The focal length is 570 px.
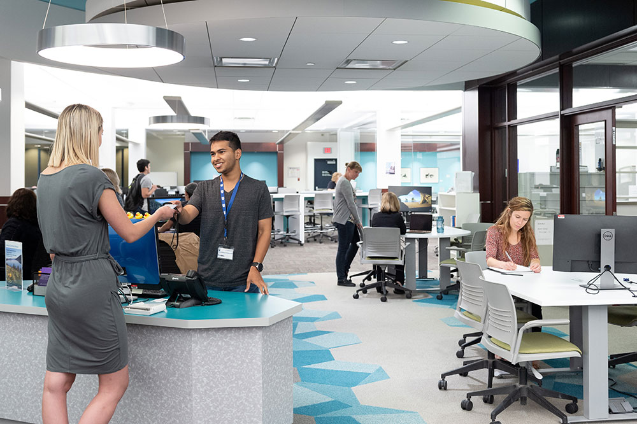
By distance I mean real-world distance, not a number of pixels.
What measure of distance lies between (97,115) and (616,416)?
11.3ft

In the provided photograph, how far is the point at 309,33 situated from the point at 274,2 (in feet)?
2.33

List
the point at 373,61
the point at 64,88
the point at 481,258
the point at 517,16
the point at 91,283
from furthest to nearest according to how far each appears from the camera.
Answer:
the point at 64,88 > the point at 373,61 > the point at 517,16 > the point at 481,258 > the point at 91,283

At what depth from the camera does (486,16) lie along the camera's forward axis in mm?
5844

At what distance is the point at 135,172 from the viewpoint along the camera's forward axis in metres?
19.3

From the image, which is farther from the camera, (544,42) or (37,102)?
(37,102)

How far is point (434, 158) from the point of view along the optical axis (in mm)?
15586

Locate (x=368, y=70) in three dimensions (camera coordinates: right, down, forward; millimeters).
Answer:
(702, -1991, 7965)

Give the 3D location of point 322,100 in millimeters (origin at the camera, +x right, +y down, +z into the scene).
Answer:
(91, -2888, 14648)

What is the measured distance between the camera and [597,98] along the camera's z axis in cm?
729

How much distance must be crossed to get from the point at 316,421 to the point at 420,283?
203 inches

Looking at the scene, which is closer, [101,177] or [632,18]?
[101,177]

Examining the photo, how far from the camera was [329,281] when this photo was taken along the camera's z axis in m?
8.78

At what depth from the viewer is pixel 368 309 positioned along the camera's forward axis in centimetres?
677

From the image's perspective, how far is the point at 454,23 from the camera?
5648 mm

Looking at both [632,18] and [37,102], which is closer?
[632,18]

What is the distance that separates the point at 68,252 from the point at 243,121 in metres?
17.6

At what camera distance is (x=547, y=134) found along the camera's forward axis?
8.67 m

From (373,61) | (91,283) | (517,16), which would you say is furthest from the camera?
(373,61)

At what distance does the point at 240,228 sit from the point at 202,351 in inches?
36.9

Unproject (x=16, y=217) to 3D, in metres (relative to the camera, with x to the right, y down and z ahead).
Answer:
(-2.35, 0.04, 4.40)

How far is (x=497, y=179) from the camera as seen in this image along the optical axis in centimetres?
1057

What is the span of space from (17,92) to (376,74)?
221 inches
